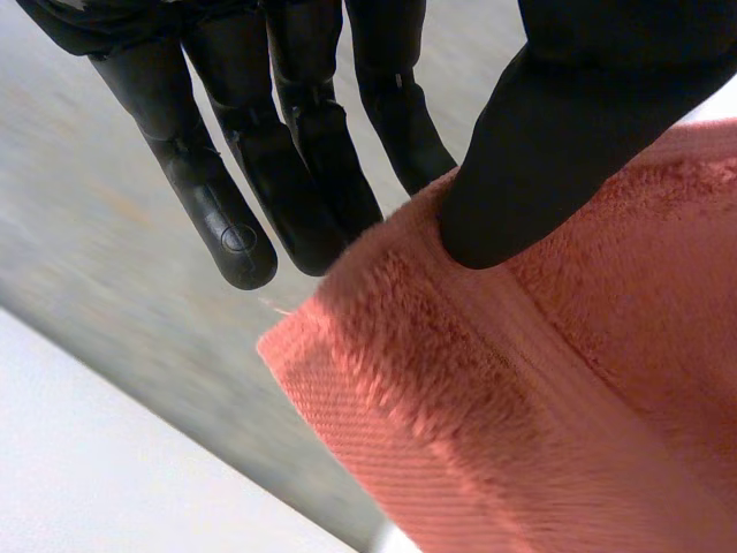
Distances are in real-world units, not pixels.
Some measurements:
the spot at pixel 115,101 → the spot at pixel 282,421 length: 52.1 centimeters
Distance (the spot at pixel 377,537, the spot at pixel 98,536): 38.7 centimeters
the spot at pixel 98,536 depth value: 47.5 centimeters
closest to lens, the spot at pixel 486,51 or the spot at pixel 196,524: the spot at pixel 196,524
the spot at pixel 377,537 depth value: 68.8 centimeters
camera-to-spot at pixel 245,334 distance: 66.5 centimeters
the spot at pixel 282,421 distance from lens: 67.5 centimeters
